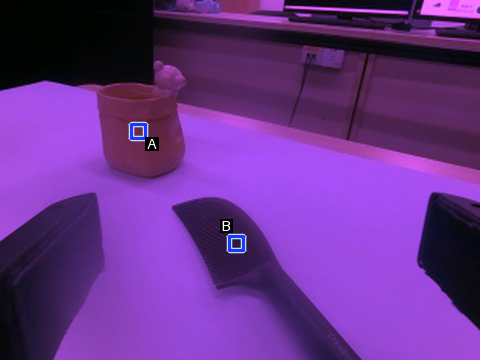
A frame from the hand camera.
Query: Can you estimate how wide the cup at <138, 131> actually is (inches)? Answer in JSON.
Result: {"estimate_in": 3.0}
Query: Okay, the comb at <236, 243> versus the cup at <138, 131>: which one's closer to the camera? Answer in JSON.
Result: {"estimate": "comb"}
